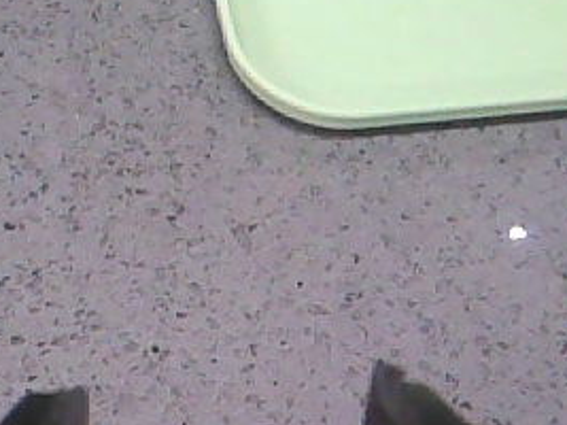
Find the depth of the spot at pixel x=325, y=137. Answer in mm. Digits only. 310
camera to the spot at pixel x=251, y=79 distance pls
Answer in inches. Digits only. 11.8
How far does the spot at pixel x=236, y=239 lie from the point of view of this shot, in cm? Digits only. 28.6
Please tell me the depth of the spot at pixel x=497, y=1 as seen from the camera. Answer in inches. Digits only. 13.7
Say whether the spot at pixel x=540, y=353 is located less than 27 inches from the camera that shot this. Yep.
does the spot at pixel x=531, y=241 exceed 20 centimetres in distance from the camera Yep.
